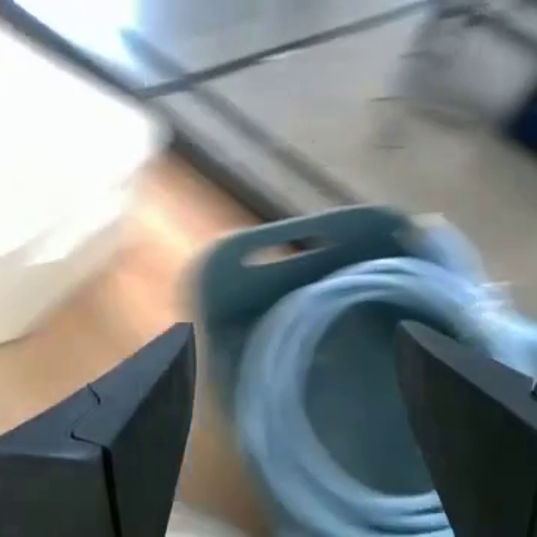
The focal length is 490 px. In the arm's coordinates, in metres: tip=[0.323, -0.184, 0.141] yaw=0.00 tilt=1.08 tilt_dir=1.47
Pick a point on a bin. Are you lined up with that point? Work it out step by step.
Bin: at (346, 372)
Going straight down, the gripper lands at: (227, 521)
Error right in the image ~ 0.066 m
Error up in the image ~ 0.082 m
Image right, in the arm's axes = (cos(yaw), sin(yaw)) = (cos(0.00), sin(0.00)) = (1.000, 0.000)
Image up, in the arm's axes = (-sin(yaw), cos(yaw)) = (0.000, 1.000)
Move = error right * image right + error up * image up = 0.066 * (1.000, 0.000) + 0.082 * (0.000, 1.000) = (0.066, 0.082) m
New position = tip + move = (0.323, -0.184) + (0.066, 0.082) = (0.389, -0.102) m
Distance to move = sqrt(0.066**2 + 0.082**2) = 0.105 m
Lined up (within 0.02 m)? 0.105 >= 0.02, so no
